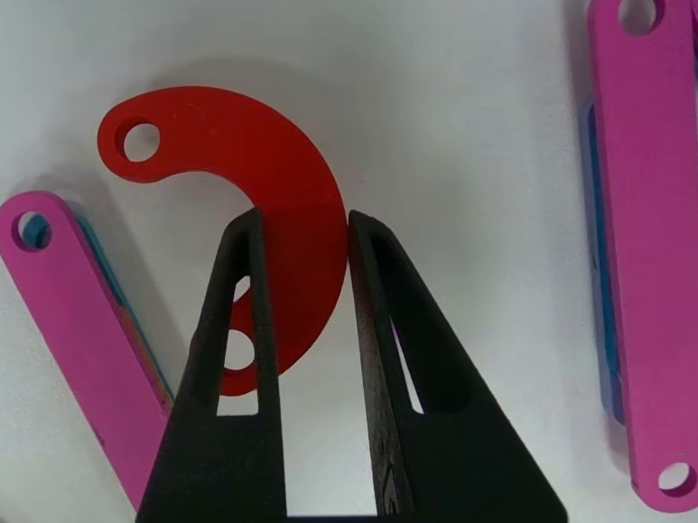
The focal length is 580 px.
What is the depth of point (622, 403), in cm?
14.5
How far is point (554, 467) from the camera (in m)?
0.157
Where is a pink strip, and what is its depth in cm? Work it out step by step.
Location: (81, 332)
Edge pixels: (56, 361), (134, 320)
Apparent size = sqrt((134 - 56)^2 + (361 - 320)^2) = 88 px
Actual size ≈ 2.1 cm
Depth = focal length * actual size / apparent size = 580 * 2.1 / 88 = 13.8 cm
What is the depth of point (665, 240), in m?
0.132
